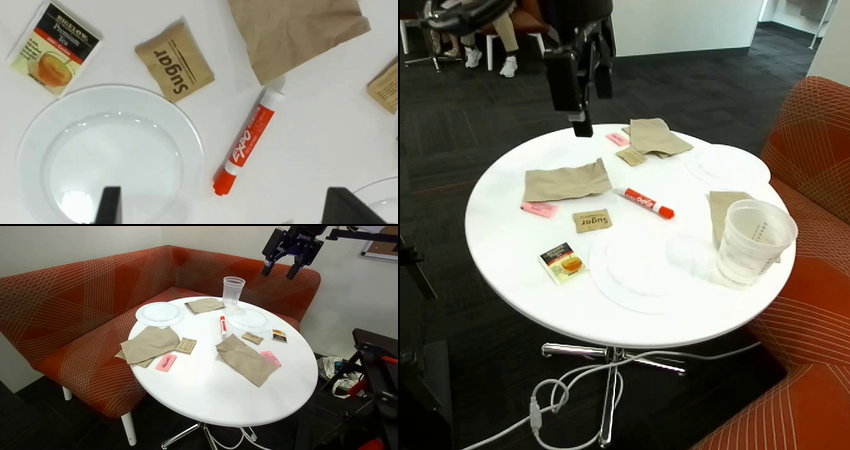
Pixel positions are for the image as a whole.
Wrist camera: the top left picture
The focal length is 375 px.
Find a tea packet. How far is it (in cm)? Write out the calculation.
Pixel: (54, 48)
Edge pixels: (32, 79), (74, 18)
Size in pixels = sqrt((74 - 32)^2 + (79 - 18)^2) = 74 px
Real size ≈ 6.2 cm
Depth = focal length * real size / size in pixels = 375 * 6.2 / 74 = 31.4 cm
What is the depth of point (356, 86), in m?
0.373
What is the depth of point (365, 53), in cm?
36.1
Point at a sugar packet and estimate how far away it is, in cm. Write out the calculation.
Pixel: (174, 61)
Edge pixels: (159, 34), (192, 93)
Size in pixels = sqrt((192 - 159)^2 + (93 - 34)^2) = 68 px
Real size ≈ 6.2 cm
Depth = focal length * real size / size in pixels = 375 * 6.2 / 68 = 34.2 cm
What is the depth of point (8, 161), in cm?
35.3
